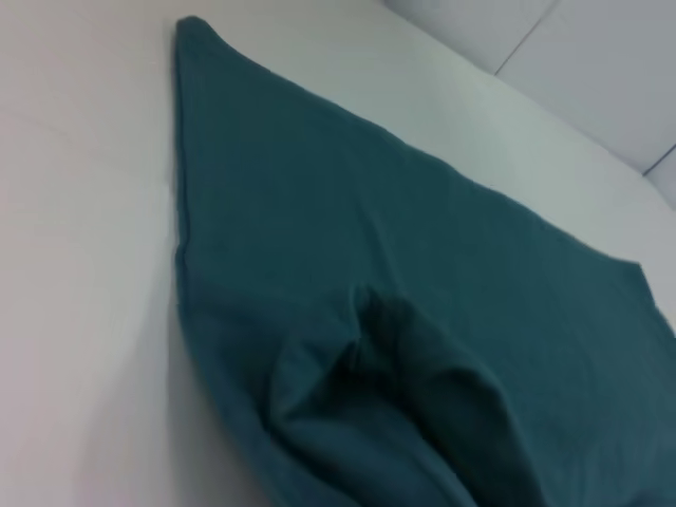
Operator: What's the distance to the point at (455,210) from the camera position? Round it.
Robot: 20 inches
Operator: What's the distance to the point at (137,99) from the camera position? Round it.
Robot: 14 inches
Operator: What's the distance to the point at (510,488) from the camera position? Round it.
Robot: 11 inches
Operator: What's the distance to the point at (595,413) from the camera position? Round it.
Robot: 16 inches
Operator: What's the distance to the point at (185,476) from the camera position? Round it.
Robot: 9 inches
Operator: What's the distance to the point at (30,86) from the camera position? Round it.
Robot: 12 inches
